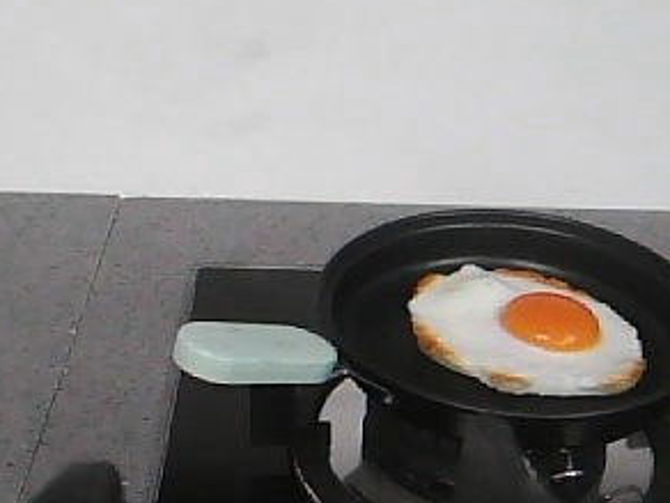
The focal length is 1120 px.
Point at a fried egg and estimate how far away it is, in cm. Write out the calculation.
Position in the image: (508, 327)
Edges: (412, 321), (638, 343)
Size in the image = √((638 − 412)² + (343 − 321)²) = 227 px
Actual size ≈ 9.5 cm
Depth = focal length × actual size / size in the image = 1120 × 9.5 / 227 = 46.9 cm
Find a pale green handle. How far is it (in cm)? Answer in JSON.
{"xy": [212, 350], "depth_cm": 39.2}
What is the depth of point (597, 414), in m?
0.410
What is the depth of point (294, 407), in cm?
50.2
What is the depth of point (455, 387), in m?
0.447
